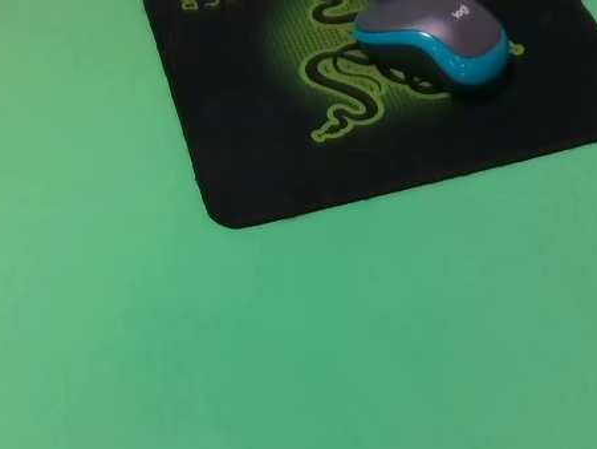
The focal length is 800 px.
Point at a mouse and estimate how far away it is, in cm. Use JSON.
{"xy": [450, 43], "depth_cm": 47.2}
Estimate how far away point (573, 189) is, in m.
0.46
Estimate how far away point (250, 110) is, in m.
0.49
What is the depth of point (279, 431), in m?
0.38
